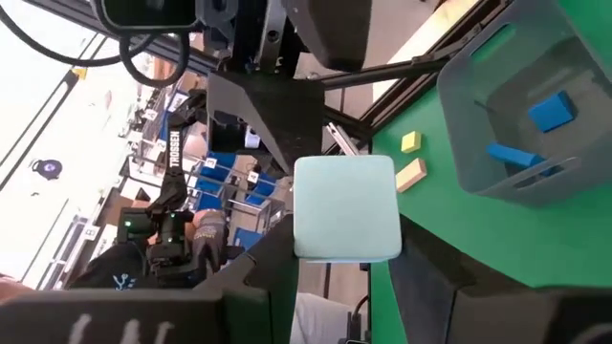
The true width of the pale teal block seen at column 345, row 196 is 1.2 inches.
